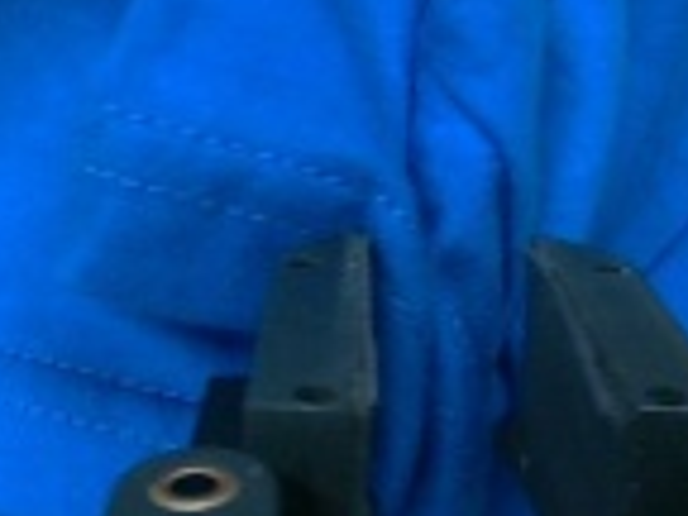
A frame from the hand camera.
### Let me know the depth of pixel x=504, y=446.
[A] 4.6in
[B] 1.4in
[C] 2.6in
[D] 8.3in
A

### Which of the two, pixel x=484, y=188 or pixel x=680, y=112, is further from the camera?
[A] pixel x=484, y=188
[B] pixel x=680, y=112
B

### Give me the depth of pixel x=384, y=241.
[A] 4.1in
[B] 8.3in
A

### Report the depth value at pixel x=508, y=375.
[A] 2.6in
[B] 1.6in
[C] 4.3in
C

### how far apart pixel x=504, y=446 and pixel x=255, y=155
[A] 0.9in
[B] 1.7in
B

### What's the depth to pixel x=255, y=155?
[A] 4.2in
[B] 1.7in
[C] 2.7in
[D] 1.1in
A

